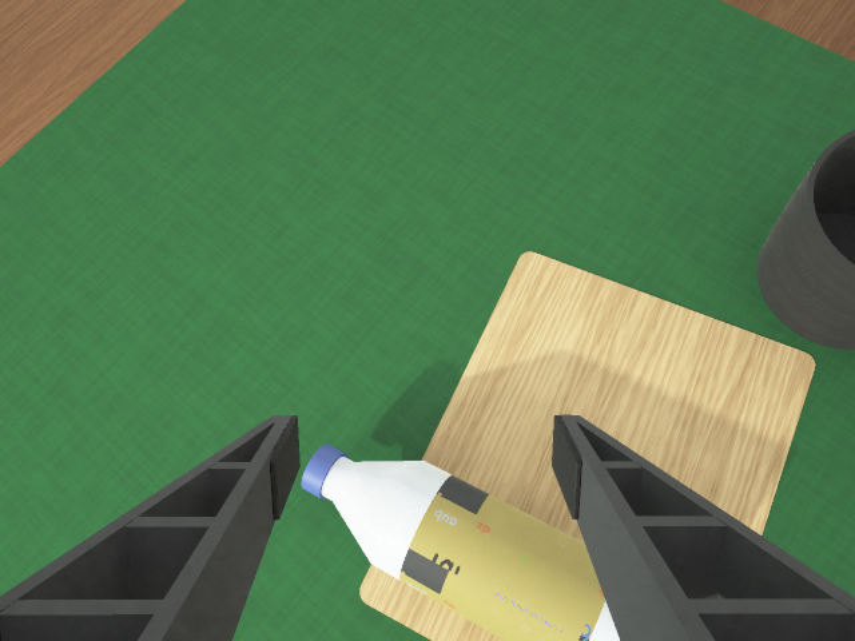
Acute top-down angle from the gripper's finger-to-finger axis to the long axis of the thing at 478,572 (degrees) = 28
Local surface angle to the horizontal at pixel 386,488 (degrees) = 31
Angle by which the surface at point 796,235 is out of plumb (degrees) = 1
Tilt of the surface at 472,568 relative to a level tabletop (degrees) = 14
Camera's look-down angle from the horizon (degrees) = 68
